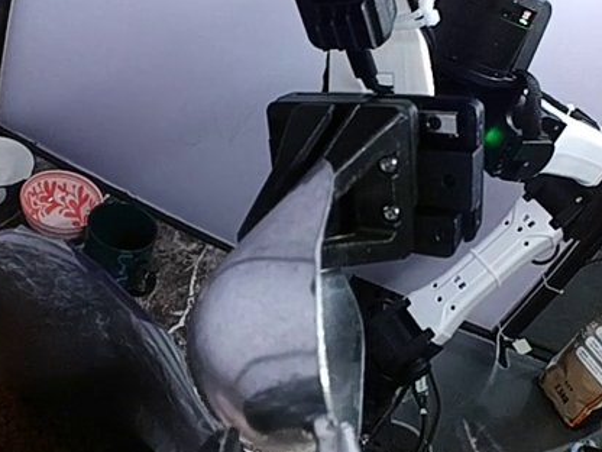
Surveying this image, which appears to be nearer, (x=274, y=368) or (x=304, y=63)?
(x=274, y=368)

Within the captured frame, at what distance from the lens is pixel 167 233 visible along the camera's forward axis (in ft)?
2.370

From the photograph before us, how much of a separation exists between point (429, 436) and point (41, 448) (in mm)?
479

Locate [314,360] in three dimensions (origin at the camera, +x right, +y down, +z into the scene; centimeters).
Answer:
(0.2, 2.6, 9.5)

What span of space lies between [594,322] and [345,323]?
2.393 ft

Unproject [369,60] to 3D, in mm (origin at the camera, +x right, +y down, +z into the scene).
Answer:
(29, -71, 204)

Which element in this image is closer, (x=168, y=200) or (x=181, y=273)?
(x=181, y=273)

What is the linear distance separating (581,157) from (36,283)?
1.483 feet

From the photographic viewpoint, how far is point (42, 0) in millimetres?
657

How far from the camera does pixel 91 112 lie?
2.432 ft

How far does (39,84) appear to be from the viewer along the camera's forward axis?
28.91 inches

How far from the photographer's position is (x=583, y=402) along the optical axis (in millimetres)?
685

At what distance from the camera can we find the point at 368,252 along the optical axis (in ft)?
0.636

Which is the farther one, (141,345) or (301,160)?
(141,345)

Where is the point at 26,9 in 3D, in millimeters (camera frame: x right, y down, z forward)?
(-452, -337, 668)

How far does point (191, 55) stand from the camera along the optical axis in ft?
2.176

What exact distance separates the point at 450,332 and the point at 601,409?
399mm

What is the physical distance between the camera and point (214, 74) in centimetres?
67.2

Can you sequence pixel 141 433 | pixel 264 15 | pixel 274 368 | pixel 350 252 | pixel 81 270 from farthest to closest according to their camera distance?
pixel 264 15 > pixel 141 433 > pixel 81 270 > pixel 350 252 > pixel 274 368

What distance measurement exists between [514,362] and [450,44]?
717 mm

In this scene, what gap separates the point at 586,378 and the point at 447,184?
0.676 meters

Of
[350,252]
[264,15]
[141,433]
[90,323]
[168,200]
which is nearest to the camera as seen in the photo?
[350,252]

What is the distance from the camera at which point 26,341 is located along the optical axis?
0.943 feet
